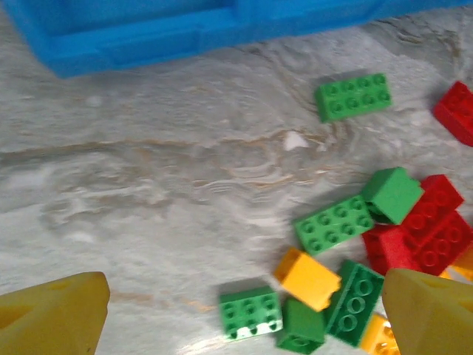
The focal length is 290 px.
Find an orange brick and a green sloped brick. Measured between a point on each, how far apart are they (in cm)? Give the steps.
Orange brick: pixel (304, 277), depth ≈ 22.8 cm
Green sloped brick: pixel (250, 313), depth ≈ 23.3 cm
Gap across the image ≈ 5.3 cm
Depth gap = 23.3 - 22.8 = 0.5 cm
Straight-line distance = sqrt(gap across the image^2 + depth gap^2) = sqrt(5.3^2 + 0.5^2) = 5.3 cm
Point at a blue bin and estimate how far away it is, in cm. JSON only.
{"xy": [79, 37], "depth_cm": 19.6}
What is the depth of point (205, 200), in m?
0.25
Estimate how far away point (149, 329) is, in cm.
24.1
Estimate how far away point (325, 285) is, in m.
0.23
